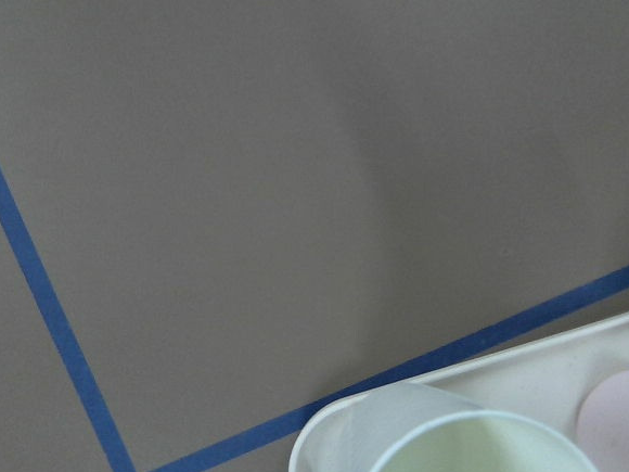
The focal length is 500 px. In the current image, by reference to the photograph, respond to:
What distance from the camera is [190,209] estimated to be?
231mm

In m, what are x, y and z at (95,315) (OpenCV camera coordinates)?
(-0.100, 0.036, 0.230)

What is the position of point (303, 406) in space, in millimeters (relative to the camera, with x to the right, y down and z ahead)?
(-5, 79, 233)

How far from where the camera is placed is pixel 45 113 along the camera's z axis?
0.749 feet

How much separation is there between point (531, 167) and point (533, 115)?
2.4 centimetres

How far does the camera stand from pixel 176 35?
0.753ft

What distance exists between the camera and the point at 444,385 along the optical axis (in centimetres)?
23.2

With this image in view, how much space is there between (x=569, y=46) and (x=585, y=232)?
0.09 m

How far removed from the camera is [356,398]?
0.759ft

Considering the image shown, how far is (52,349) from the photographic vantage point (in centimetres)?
23.0

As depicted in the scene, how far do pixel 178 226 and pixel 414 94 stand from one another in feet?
0.41

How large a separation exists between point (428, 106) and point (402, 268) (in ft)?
0.25

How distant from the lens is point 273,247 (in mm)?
232

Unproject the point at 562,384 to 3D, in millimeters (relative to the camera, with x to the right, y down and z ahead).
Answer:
(115, 69, 233)

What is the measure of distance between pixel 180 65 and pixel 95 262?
9.7 centimetres

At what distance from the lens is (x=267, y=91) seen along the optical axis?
0.758 feet

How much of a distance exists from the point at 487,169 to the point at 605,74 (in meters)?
0.07

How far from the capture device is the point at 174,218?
0.757 ft
